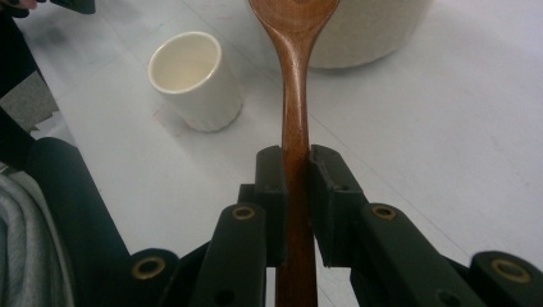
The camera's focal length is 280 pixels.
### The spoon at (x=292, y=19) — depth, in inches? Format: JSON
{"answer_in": 4.2}

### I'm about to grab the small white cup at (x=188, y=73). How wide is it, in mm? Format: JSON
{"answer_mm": 55}

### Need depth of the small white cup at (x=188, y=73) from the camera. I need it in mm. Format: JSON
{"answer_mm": 263}

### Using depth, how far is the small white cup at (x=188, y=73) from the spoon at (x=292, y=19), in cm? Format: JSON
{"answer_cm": 17.9}

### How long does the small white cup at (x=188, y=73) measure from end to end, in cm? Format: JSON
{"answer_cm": 8.8}

